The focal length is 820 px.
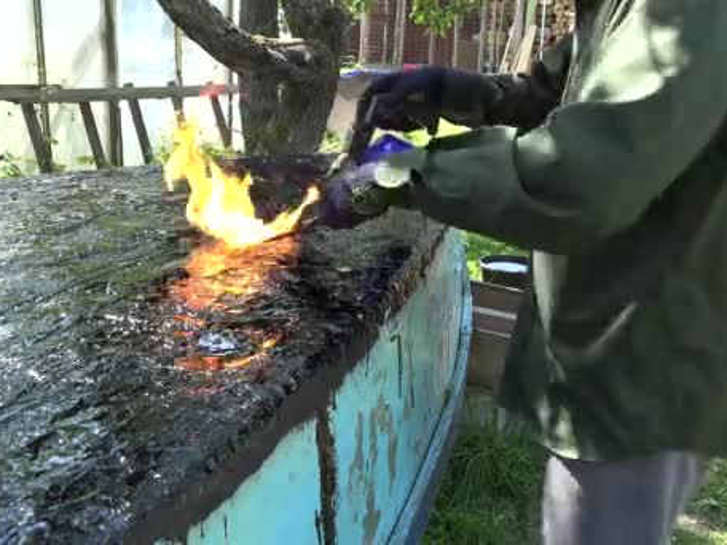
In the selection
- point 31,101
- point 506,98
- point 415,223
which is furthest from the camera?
point 31,101

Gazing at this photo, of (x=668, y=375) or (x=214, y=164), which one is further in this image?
(x=214, y=164)

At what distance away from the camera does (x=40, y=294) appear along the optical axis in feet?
6.02

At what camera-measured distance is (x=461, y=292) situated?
3.57 metres

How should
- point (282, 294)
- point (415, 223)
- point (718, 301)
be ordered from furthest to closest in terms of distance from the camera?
point (415, 223), point (282, 294), point (718, 301)

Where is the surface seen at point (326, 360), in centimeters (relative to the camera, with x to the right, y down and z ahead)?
(-7, 16, 152)

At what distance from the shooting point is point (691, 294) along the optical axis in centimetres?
140

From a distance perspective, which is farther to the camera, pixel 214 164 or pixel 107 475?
pixel 214 164

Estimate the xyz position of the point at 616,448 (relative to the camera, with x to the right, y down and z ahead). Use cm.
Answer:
(44, 31, 145)

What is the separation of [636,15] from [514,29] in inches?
472

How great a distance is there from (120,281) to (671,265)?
123cm

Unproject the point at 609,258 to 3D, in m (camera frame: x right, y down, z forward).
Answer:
(0.43, -0.02, 1.44)

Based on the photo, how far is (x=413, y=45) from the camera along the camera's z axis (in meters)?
15.5

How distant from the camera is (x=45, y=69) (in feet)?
23.4

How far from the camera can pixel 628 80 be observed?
1.23 meters

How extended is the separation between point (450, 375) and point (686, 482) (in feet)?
5.18

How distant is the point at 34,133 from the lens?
22.0ft

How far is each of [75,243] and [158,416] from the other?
1215mm

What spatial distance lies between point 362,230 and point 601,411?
124 centimetres

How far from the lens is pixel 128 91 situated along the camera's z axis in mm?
7756

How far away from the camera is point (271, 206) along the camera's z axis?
2693 millimetres

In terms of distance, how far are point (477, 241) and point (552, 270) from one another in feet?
16.7

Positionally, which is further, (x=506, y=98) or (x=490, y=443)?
(x=490, y=443)
